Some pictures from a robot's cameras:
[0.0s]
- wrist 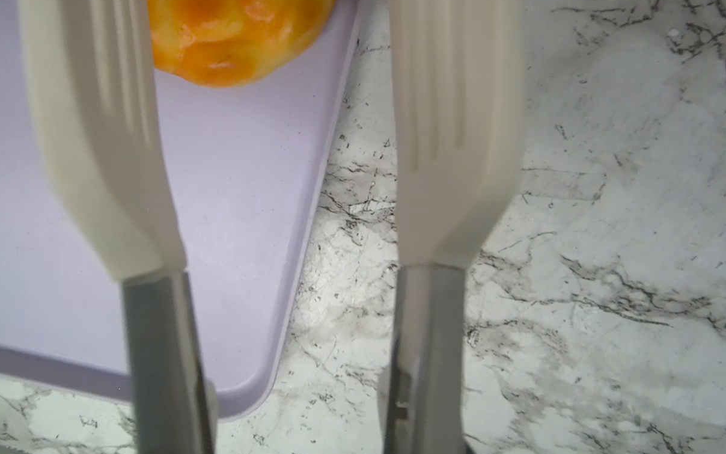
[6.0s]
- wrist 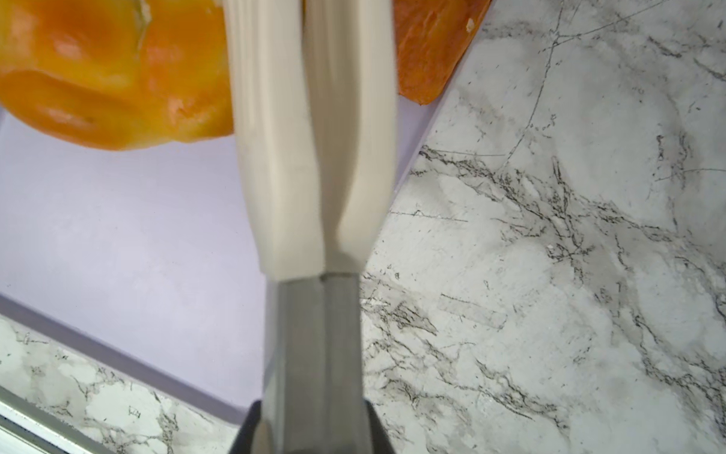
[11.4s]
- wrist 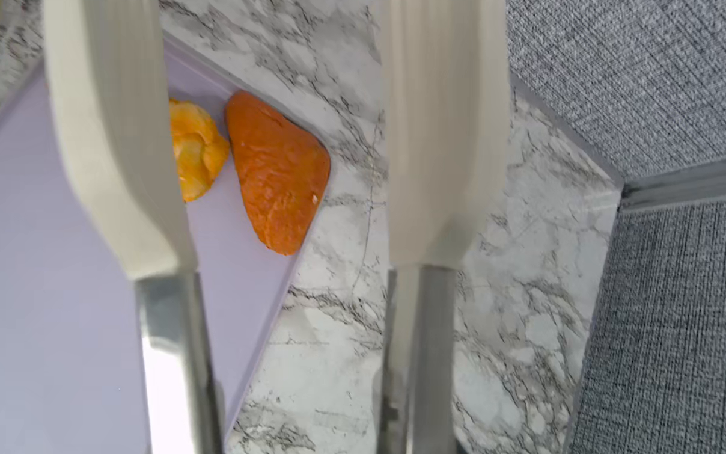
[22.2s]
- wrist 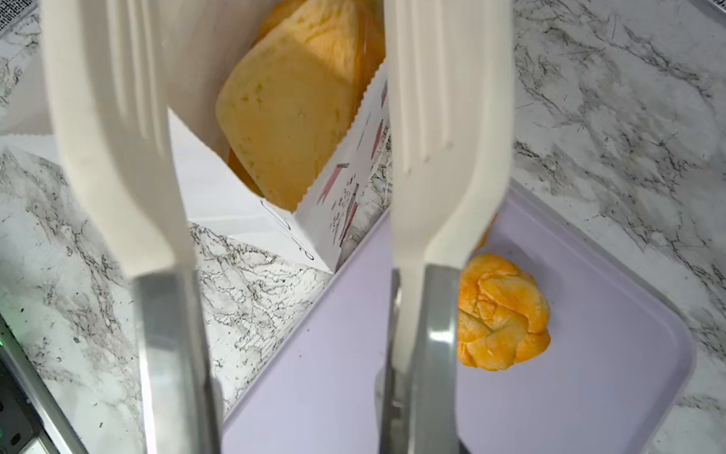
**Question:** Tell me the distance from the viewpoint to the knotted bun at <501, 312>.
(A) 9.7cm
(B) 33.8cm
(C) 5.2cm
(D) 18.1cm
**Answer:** B

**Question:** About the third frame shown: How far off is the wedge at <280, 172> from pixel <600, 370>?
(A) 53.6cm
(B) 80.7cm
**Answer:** A

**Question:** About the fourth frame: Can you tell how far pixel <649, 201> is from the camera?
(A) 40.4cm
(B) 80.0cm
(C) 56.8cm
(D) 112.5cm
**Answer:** A

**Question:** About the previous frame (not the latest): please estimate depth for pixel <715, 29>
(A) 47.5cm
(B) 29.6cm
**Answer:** A

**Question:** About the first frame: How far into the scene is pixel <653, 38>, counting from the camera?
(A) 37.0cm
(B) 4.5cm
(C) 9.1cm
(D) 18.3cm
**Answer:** D

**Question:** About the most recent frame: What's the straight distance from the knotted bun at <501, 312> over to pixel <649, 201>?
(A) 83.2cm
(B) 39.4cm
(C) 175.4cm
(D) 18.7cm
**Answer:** D

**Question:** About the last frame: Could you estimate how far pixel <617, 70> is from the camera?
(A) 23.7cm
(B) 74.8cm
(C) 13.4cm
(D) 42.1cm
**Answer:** D

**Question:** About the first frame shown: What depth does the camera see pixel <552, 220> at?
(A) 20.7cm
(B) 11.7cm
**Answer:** A

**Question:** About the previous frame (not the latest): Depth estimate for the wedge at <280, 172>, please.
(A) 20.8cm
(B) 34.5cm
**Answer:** B

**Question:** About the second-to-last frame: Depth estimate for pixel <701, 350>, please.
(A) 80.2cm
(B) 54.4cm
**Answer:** B

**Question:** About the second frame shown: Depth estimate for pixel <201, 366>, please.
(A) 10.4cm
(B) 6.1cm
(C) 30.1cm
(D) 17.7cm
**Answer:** C

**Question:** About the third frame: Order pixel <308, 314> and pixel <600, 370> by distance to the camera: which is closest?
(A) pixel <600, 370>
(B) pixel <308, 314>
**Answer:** B

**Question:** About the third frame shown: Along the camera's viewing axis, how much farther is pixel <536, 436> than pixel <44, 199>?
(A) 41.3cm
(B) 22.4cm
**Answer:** B

